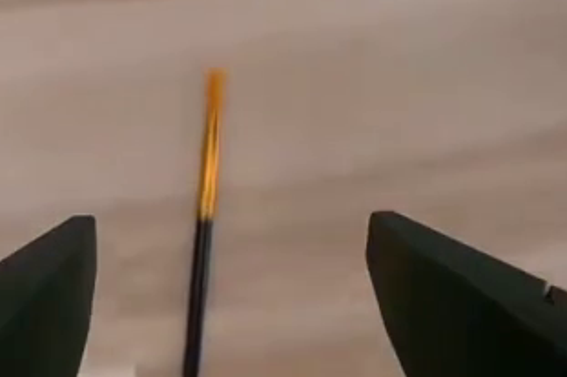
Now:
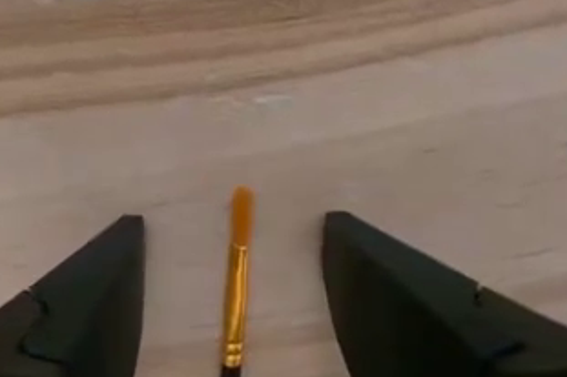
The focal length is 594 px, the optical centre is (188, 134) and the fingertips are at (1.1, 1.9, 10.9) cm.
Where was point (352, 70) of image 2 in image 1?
out of view
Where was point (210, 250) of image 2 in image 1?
[189, 121]
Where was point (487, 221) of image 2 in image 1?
[396, 102]
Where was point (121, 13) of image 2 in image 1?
out of view
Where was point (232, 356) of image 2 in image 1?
[205, 211]
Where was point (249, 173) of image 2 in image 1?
[222, 57]
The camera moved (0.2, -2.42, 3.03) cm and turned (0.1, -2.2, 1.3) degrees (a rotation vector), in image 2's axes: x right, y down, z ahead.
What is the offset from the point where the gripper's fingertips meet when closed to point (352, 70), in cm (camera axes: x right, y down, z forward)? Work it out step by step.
Same point in image 1: out of view, so can't triangulate
Estimated depth ≈ 9.7 cm
Right of the camera = (x − centre x) × depth / focal length = (352 − 188) × 9.7 / 594 = 2.7 cm
Down from the camera = (y − centre y) × depth / focal length = (70 − 134) × 9.7 / 594 = -1.0 cm
From the fingertips = (right, down, depth) − fingertips = (2.7, -1.0, 9.7) − (1.1, 1.9, 10.9) = (1.6, -2.9, -1.2) cm
If I closed now, would that point be between the fingertips? no
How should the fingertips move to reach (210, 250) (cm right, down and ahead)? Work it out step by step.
Same point in image 1: (189, 121)
Lens distortion: small
With the camera's turn undone = (189, 121) rotated by (-0.1, 2.2, -1.3) degrees = (212, 122)
Shift in y = 122 − 250 = -128 px
Pixels from centre = 122 − 134 = -12 px
Depth = (focal length × move down − pixels from centre × move ahead) / shift = (594 × (-2.42) − (-12) × 3.03) / (-128) = (-1437.48 − (-36.36)) / (-128) = -1401.12 / (-128) = 10.9 cm
Right of the camera = (x − centre x) × depth / focal length = (210 − 188) × 10.9 / 594 = 0.4 cm
Down from the camera = (y − centre y) × depth / focal length = (250 − 134) × 10.9 / 594 = 2.1 cm
From the fingertips = (right, down, depth) − fingertips = (0.4, 2.1, 10.9) − (1.1, 1.9, 10.9) = (-0.7, 0.2, 0.0) cm
If I closed now, would that point be between the fingertips? yes
